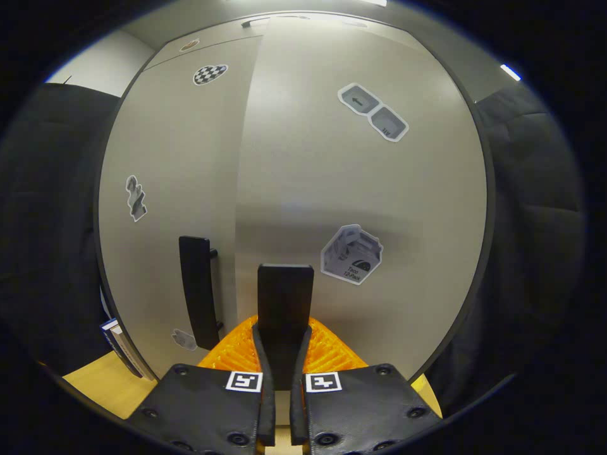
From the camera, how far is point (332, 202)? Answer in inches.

5.2 in

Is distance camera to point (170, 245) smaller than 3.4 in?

no

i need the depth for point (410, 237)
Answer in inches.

5.3 in

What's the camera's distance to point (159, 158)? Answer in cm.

17.3 cm

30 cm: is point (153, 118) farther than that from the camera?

no

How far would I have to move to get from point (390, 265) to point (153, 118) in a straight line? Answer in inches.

12.4 in

